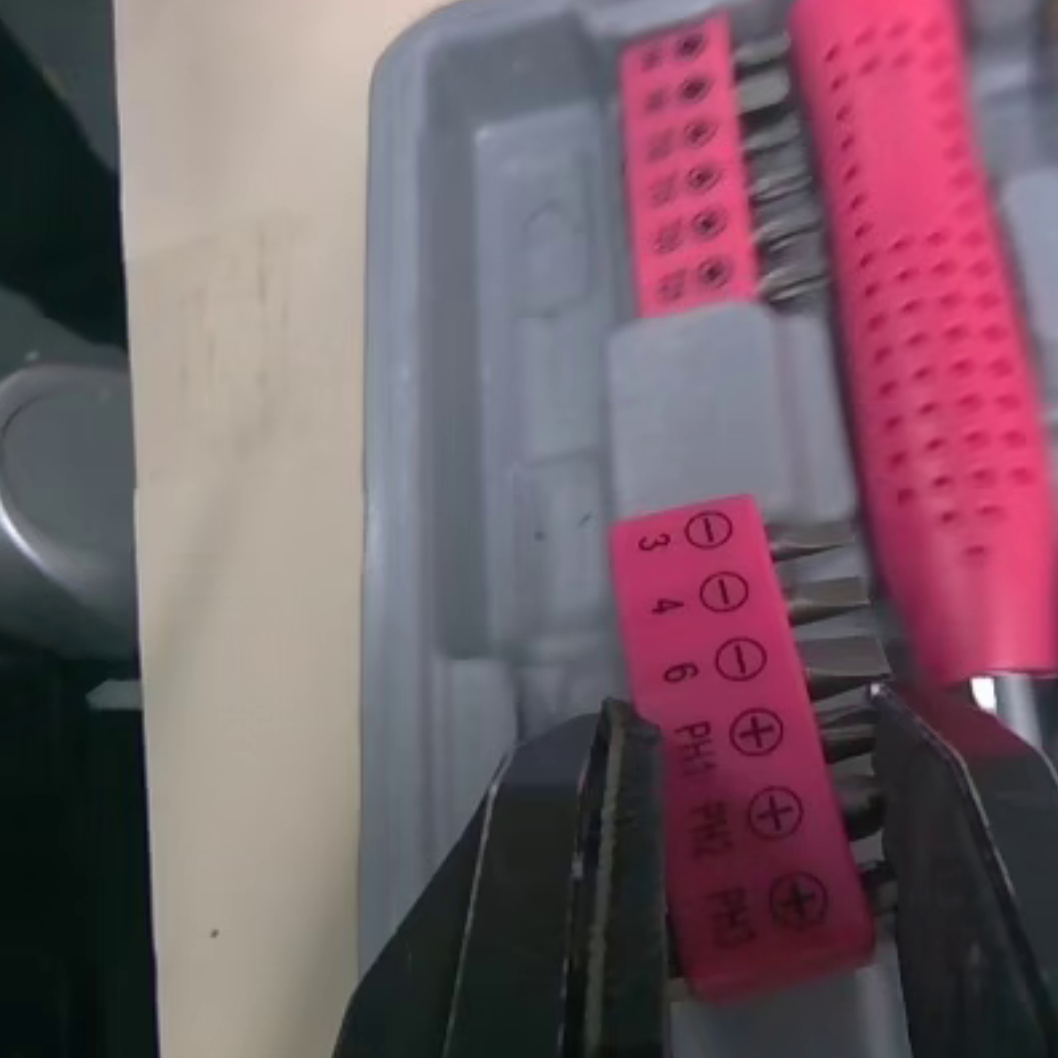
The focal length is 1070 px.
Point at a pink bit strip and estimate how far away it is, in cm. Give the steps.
Position in the image: (712, 647)
Endpoints: (681, 509), (784, 984)
Size in the image = √((784 - 681)² + (984 - 509)²) = 486 px
Actual size ≈ 5.0 cm
Distance = focal length · actual size / size in the image = 1070 · 5.0 / 486 = 11.0 cm
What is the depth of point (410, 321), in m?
0.134
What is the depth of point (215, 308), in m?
0.175
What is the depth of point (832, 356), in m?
0.129
